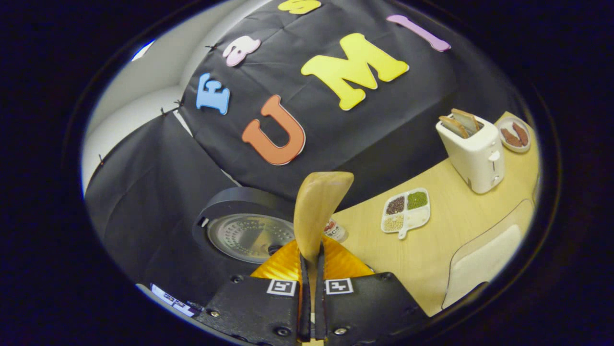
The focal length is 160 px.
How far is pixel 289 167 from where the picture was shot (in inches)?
27.50

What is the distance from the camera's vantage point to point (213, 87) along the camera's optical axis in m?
0.611

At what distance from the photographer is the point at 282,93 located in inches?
21.97

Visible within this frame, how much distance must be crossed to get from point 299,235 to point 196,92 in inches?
43.43

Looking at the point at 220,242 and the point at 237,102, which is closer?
the point at 220,242

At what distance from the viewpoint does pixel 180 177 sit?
0.749 m

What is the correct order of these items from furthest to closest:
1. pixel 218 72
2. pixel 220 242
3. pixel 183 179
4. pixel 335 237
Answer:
pixel 183 179
pixel 218 72
pixel 335 237
pixel 220 242

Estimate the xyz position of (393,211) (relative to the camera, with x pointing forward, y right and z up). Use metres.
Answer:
(0.443, 0.278, -0.130)

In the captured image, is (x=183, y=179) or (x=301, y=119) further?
(x=183, y=179)

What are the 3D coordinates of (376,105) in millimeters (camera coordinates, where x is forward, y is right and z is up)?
(471, 246, 291)

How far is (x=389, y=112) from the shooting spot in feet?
1.520

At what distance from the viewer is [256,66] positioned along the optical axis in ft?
1.684

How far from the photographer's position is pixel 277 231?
0.703ft

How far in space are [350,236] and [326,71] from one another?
70.9 centimetres

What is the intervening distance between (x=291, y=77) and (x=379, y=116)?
15.47 inches

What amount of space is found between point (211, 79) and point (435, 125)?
114.3 centimetres

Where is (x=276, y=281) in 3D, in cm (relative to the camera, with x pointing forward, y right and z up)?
(6.3, -1.7, -6.3)

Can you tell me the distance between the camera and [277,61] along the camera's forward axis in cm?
48.4

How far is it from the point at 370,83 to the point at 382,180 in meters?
0.444

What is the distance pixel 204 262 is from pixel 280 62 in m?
1.291

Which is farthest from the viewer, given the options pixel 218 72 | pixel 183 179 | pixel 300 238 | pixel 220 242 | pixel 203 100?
pixel 183 179

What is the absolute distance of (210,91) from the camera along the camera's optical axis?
624 millimetres

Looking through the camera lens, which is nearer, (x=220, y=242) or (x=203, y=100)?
(x=220, y=242)
